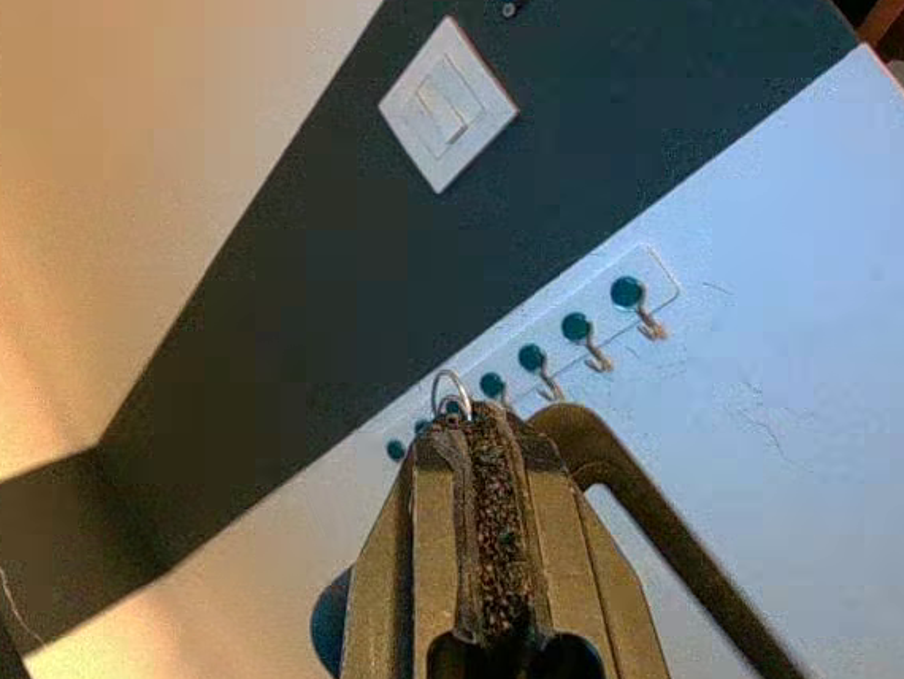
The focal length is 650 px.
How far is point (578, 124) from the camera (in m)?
0.362
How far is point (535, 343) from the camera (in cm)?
41.3
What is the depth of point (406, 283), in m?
0.462
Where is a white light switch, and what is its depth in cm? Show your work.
Position in the image: (448, 103)
Endpoints: (401, 147), (484, 64)
Apparent size = √((484 − 401)² + (147 − 64)²) = 117 px
Physical size ≈ 7.5 cm
Distance from the camera = focal length × physical size / apparent size = 650 × 7.5 / 117 = 41.7 cm
